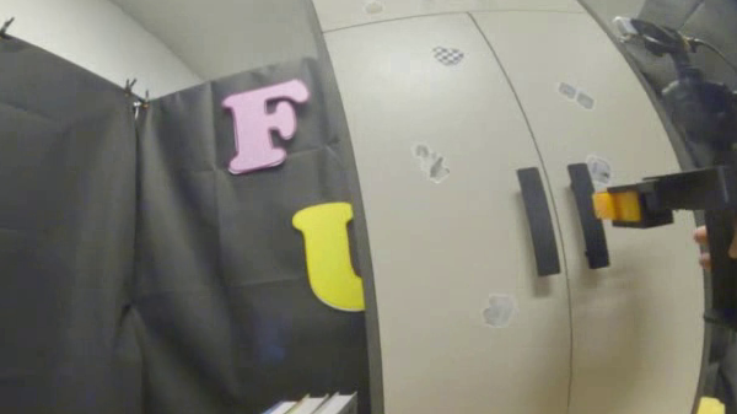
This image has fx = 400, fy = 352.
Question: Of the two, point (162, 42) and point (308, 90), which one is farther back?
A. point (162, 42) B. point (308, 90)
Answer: A.

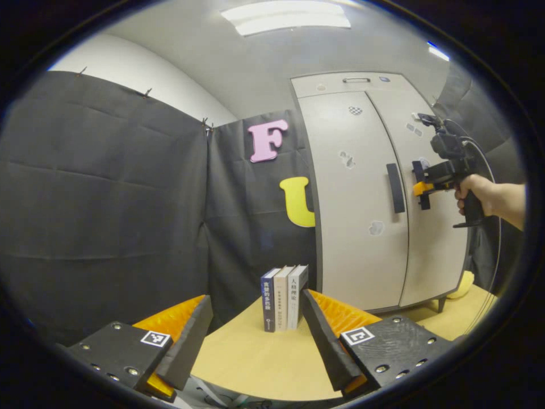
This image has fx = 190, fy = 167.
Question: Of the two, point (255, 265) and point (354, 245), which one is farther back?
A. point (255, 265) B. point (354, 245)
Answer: A.

